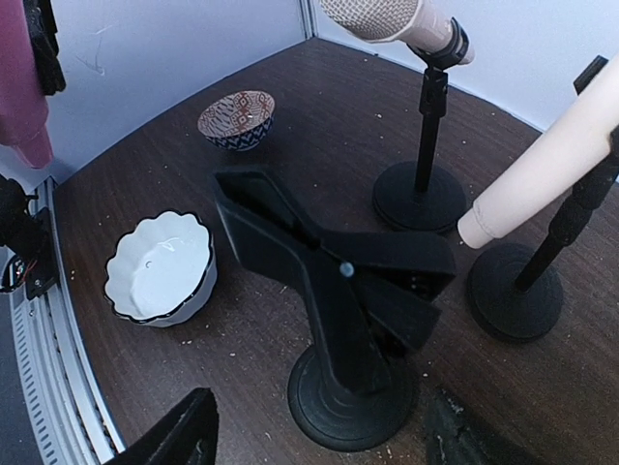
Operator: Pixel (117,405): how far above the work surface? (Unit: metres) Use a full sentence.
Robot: Relative to the work surface, the height of pixel (117,405) is 0.000 metres.
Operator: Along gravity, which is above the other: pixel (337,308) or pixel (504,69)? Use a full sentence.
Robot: Of pixel (337,308) and pixel (504,69), pixel (337,308) is higher.
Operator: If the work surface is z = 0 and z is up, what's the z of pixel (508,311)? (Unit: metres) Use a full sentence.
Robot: Pixel (508,311) is 0.016 metres above the work surface.
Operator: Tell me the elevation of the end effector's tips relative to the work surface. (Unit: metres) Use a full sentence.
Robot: The fingertips are 0.193 metres off the work surface.
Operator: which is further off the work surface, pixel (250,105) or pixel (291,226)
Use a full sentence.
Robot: The one that's higher is pixel (291,226).
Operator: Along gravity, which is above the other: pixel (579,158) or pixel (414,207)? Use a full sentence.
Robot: Of pixel (579,158) and pixel (414,207), pixel (579,158) is higher.
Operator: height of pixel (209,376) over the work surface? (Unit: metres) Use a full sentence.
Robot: Pixel (209,376) is 0.000 metres above the work surface.
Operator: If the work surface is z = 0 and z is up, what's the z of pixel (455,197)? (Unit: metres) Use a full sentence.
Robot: Relative to the work surface, the height of pixel (455,197) is 0.015 metres.
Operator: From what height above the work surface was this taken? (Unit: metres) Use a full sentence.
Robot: The camera is 0.299 metres above the work surface.
